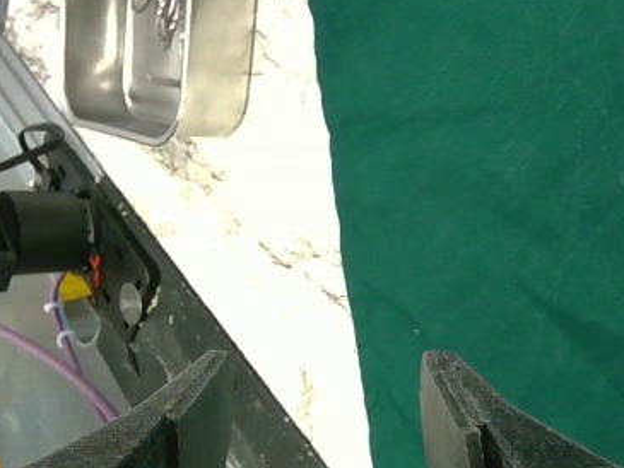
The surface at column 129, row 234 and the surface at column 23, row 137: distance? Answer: My estimate is 152 mm.
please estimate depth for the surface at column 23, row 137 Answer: It's roughly 569 mm from the lens.
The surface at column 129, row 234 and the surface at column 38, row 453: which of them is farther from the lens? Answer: The more distant is the surface at column 38, row 453.
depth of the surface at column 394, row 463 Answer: It's about 307 mm away.
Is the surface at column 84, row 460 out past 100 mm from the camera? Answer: No
